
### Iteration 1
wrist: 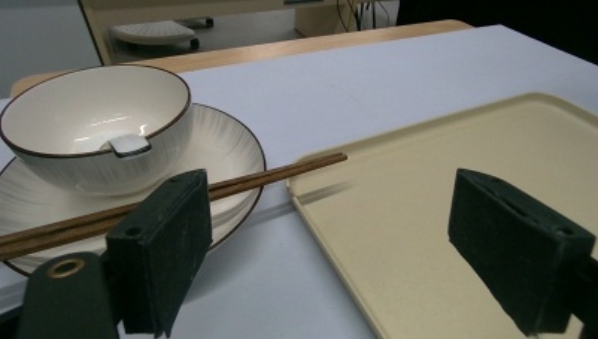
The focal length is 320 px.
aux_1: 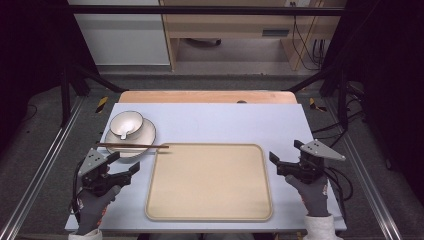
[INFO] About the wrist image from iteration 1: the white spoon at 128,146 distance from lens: 16.4 centimeters

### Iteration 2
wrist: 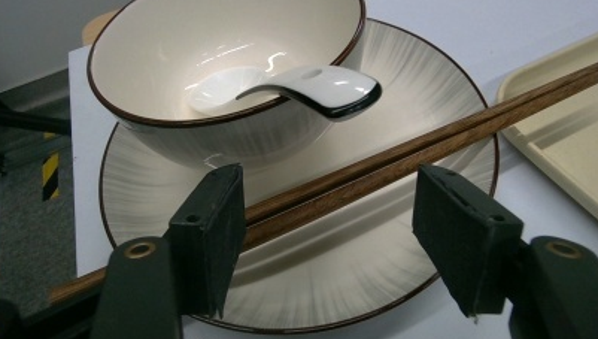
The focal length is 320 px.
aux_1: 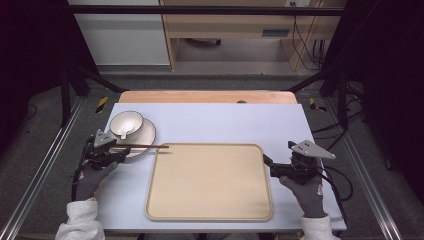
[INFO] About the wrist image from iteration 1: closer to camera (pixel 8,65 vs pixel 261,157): pixel 261,157
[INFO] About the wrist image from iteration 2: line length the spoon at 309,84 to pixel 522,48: 19.3 centimeters
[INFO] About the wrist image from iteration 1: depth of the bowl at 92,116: 25.4 centimeters
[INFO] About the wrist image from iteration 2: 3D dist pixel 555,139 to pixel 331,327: 15.1 centimeters
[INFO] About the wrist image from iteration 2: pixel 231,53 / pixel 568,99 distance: 18.7 centimeters
